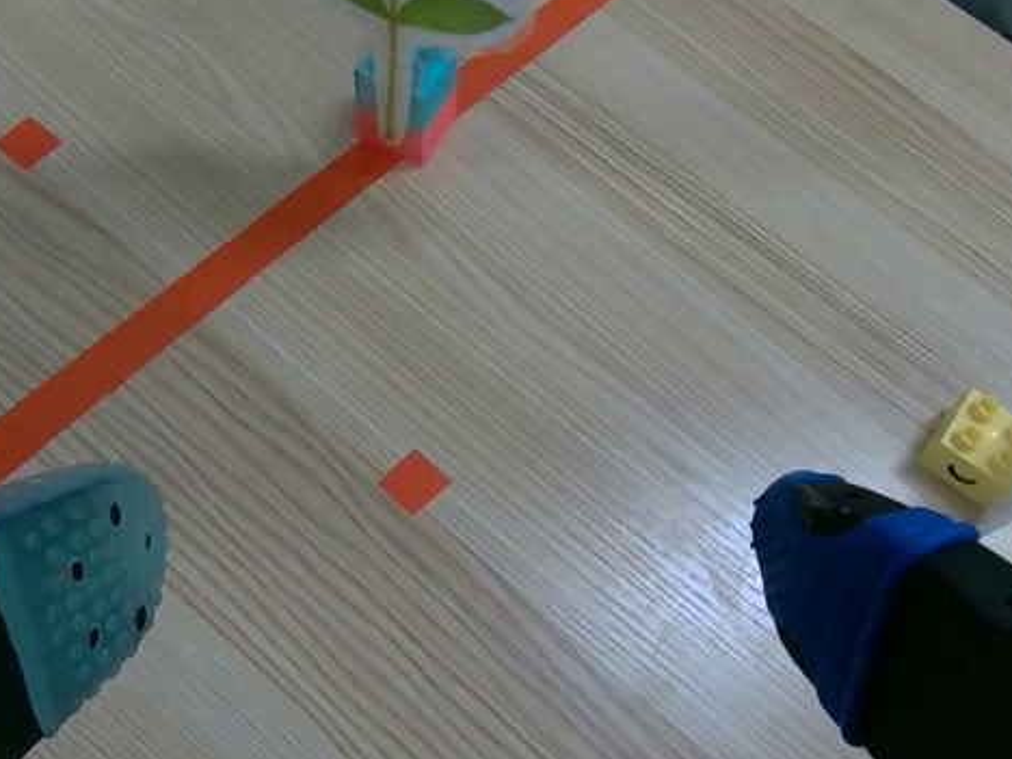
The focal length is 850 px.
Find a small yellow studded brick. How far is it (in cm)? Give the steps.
Pixel: (980, 446)
Endpoints: (953, 488), (1005, 411)
Size in pixels = √((1005 - 953)² + (488 - 411)²) = 93 px
Physical size ≈ 3.8 cm
Distance from the camera = focal length × physical size / size in pixels = 850 × 3.8 / 93 = 34.7 cm
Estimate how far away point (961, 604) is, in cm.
8.2
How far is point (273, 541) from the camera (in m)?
0.303
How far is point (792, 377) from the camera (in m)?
0.360
